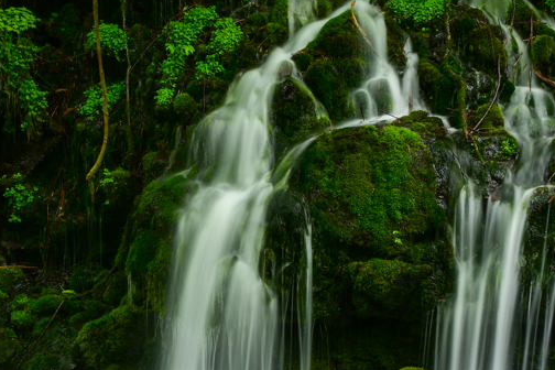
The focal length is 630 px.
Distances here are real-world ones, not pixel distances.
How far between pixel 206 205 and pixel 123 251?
1.60 m

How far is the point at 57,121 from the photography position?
10.7 m

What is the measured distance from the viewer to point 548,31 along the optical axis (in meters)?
10.1

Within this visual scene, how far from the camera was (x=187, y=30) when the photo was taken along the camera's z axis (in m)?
10.3

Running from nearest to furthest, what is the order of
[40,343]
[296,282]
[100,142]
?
[296,282], [40,343], [100,142]

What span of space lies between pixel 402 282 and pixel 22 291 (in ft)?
19.8

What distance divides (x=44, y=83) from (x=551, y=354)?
29.1 ft

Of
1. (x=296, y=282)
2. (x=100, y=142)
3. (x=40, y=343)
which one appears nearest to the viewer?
(x=296, y=282)

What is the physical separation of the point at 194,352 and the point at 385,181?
303 cm

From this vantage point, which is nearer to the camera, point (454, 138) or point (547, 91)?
point (454, 138)

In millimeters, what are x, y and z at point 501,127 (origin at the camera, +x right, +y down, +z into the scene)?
(2751, -685, 8368)

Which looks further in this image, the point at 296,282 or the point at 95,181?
the point at 95,181

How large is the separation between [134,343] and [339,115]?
418 cm

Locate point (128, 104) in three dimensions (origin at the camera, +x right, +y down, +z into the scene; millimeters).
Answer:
(-2464, -1318, 10364)

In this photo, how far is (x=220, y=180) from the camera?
28.0 ft

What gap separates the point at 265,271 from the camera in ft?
23.8

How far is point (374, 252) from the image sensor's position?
695cm

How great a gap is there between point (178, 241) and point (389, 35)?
4.67m

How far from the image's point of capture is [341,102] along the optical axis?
9127mm

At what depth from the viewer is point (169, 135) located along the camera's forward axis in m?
9.77

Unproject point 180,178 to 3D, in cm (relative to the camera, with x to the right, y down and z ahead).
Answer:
(-135, -8, 864)

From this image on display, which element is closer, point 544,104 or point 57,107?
point 544,104

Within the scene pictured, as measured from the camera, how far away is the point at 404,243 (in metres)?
6.97
